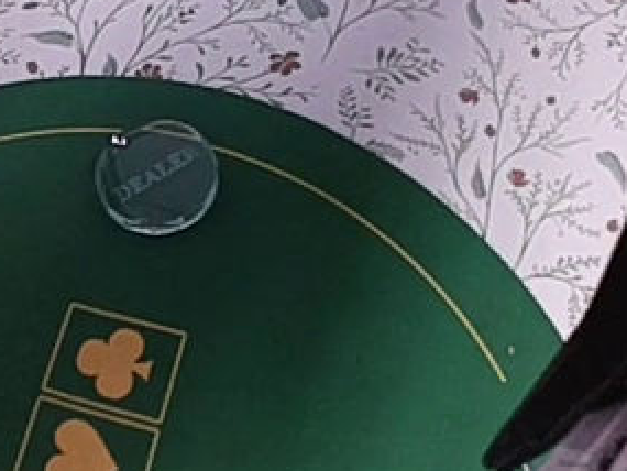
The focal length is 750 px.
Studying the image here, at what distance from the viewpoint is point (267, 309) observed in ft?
1.10

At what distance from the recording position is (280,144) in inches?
14.93

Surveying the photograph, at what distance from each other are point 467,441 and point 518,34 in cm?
25.1

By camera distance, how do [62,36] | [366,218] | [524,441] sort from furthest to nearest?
[62,36] > [366,218] > [524,441]

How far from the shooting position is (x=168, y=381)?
1.039 ft

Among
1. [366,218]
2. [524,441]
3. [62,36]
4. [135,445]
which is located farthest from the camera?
[62,36]

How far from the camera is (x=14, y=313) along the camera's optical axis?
0.32 meters

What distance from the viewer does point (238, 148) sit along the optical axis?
1.235ft

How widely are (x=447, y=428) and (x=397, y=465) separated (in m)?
0.03

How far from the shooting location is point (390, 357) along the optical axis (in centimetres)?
32.9

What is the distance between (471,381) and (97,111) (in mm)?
231

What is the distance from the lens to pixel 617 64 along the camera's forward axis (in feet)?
1.40

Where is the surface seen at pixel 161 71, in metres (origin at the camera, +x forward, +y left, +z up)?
(0.400, 0.084, 0.088)

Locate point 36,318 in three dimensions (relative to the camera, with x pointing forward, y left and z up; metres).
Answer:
(0.324, 0.125, -0.039)

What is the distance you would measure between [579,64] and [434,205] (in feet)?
0.48

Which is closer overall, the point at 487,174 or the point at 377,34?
the point at 487,174

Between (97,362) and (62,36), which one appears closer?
(97,362)

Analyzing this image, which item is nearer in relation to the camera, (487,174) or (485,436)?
(485,436)

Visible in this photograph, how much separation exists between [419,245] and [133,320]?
0.452 feet

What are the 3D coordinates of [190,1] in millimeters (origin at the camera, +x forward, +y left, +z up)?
(427, 75, 137)

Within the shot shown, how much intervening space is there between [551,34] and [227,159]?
0.22 metres

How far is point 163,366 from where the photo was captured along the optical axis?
0.32 metres

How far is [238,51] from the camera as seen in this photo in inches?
16.14
